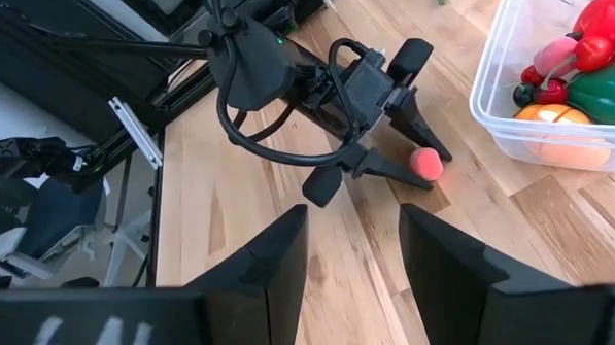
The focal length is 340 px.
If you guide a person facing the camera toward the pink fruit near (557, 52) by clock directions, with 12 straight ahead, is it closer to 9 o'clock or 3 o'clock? 9 o'clock.
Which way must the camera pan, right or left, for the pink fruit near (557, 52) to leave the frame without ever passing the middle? Left.
